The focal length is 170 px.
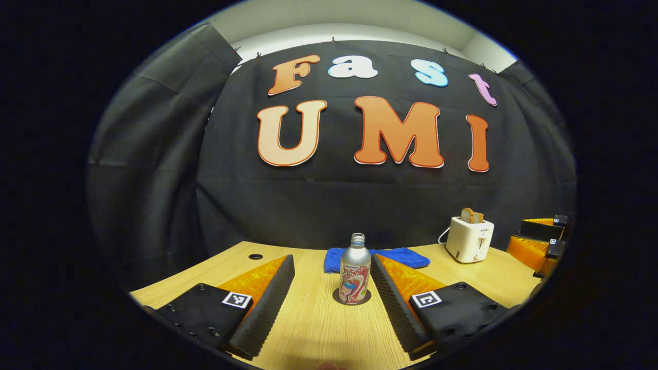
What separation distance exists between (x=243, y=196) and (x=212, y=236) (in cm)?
29.4

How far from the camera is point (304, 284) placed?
14.36 inches

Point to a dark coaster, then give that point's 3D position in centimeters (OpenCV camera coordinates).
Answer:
[336, 297], at (1.9, 28.8, 30.3)

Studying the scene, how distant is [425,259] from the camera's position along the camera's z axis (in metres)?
0.425

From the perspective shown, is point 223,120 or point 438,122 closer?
point 438,122

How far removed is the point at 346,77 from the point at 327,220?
714 mm

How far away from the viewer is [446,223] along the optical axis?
0.550m

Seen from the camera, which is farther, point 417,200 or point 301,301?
point 417,200

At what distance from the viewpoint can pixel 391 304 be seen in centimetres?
7.6

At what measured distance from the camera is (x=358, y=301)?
264 mm

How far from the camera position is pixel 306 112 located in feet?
1.959

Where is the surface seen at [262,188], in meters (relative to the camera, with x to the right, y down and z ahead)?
(-0.258, 0.003, 0.611)

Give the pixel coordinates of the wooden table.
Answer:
[318,328]

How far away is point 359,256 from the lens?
26.8 centimetres

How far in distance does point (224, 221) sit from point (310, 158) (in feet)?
1.657

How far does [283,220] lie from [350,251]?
40.0 centimetres

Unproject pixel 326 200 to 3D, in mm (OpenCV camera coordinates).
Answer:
(-6, 49, 586)

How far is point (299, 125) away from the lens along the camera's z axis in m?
0.602

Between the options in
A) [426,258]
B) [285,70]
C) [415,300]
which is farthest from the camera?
[285,70]
